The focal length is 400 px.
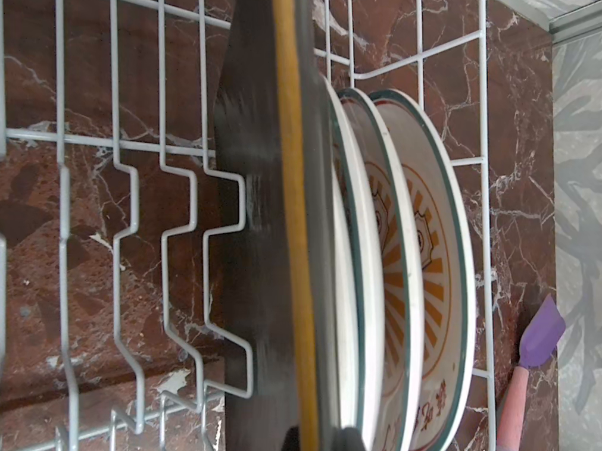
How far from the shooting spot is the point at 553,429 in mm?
565

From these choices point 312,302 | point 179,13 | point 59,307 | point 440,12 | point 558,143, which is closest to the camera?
point 312,302

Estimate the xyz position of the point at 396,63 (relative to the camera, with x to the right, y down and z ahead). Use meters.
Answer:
(0.087, -0.136, 0.354)

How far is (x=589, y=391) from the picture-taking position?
24.00 inches

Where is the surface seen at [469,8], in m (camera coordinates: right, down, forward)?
(0.201, -0.242, 0.462)

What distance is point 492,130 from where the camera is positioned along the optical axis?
0.487m

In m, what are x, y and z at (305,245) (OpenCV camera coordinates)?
(0.001, 0.003, 0.074)

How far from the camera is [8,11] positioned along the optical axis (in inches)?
8.92

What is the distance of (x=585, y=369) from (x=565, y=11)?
0.532m

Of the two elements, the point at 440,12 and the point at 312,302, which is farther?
the point at 440,12

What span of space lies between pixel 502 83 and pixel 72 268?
1.672ft

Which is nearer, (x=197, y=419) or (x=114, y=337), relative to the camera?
(x=114, y=337)

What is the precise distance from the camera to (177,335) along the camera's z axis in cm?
27.3

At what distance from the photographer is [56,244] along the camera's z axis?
0.778ft

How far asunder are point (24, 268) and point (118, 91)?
0.109 metres

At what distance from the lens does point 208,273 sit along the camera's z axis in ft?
0.930

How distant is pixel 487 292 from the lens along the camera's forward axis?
278 mm

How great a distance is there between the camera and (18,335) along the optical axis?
0.228 m

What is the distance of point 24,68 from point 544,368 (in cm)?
65.5

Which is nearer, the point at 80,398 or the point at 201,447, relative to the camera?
the point at 80,398

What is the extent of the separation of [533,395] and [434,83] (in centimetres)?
42.1

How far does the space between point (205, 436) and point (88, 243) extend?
5.56 inches

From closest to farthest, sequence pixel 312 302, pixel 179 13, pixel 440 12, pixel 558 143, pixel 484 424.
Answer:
1. pixel 312 302
2. pixel 179 13
3. pixel 440 12
4. pixel 484 424
5. pixel 558 143
